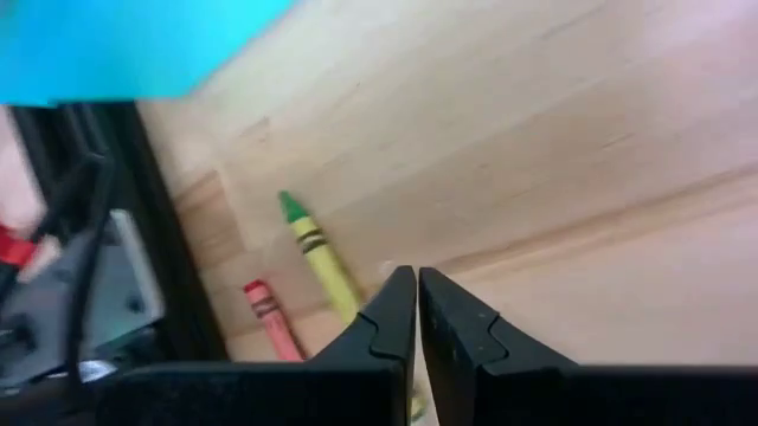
In end-effector coordinates, the vertical delta from the gripper's pointing axis to the red crayon at (262, 299) is 31 millimeters down.
You point straight at the green-tipped yellow crayon at (309, 234) after moving 37 millimeters to the left and 0 millimeters up.
Measured along the approach axis, the fingertips are short of the green-tipped yellow crayon at (309, 234) by 35 millimeters.
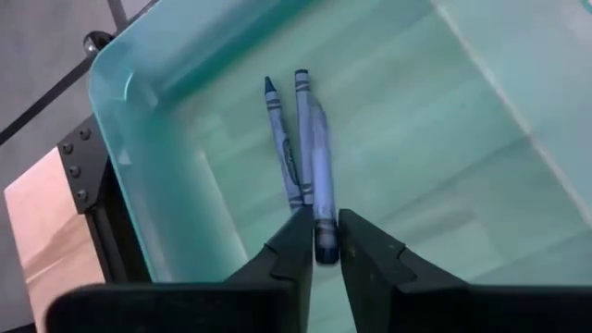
In end-effector coordinates, the vertical delta from the gripper's pointing axis to the blue crayon at (272, 96) is 34 millimeters up.
Measured along the approach axis, the fingertips are short of the blue crayon at (272, 96) by 92 millimeters.
